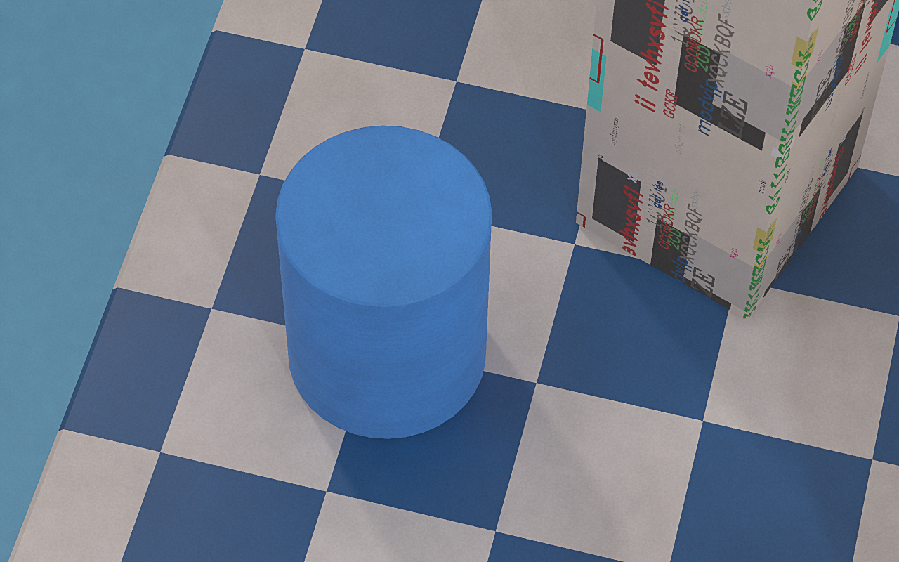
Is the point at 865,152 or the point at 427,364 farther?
the point at 865,152

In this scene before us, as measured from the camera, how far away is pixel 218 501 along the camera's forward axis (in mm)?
767

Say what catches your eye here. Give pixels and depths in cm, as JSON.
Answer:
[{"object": "cylinder", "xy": [385, 279], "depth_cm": 71.5}]

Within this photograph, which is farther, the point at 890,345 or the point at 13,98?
the point at 13,98

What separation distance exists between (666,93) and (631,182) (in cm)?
5.3

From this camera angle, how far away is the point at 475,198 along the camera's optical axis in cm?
73.0

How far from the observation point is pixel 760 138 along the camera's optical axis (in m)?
0.72

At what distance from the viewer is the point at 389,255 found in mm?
719

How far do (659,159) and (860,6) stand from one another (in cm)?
8.3

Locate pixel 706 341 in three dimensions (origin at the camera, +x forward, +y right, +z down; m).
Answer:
(0.798, 0.081, 0.019)

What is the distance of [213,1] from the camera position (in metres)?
1.99

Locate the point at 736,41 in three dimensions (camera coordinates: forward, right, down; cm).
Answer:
(69.6, 7.9, -6.6)

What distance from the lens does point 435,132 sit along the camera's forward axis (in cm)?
83.9

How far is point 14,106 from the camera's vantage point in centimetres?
193.8

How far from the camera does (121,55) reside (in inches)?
77.33

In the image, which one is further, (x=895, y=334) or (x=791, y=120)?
(x=895, y=334)

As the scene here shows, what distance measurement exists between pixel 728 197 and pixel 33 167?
4.006 feet

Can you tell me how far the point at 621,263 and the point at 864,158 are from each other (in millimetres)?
91
